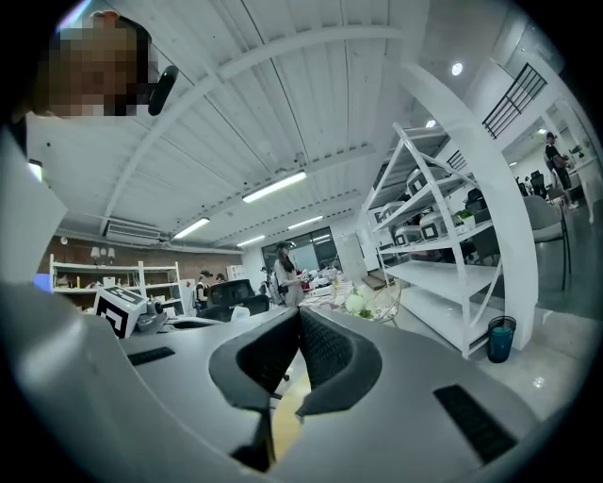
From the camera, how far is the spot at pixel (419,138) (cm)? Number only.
83.4
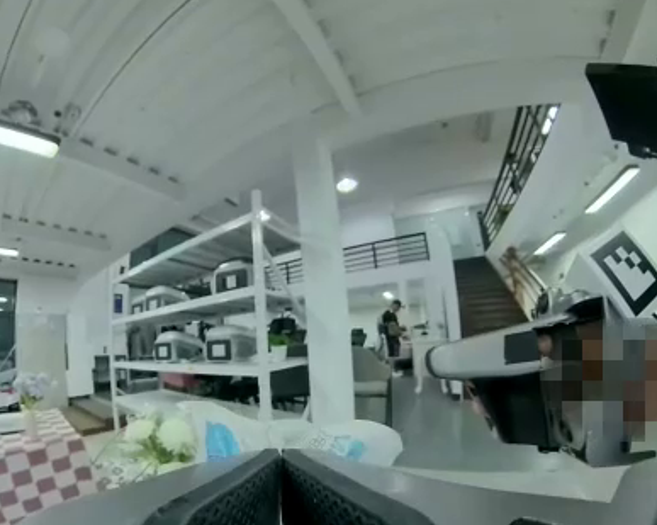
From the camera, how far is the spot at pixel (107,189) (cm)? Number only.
224.6
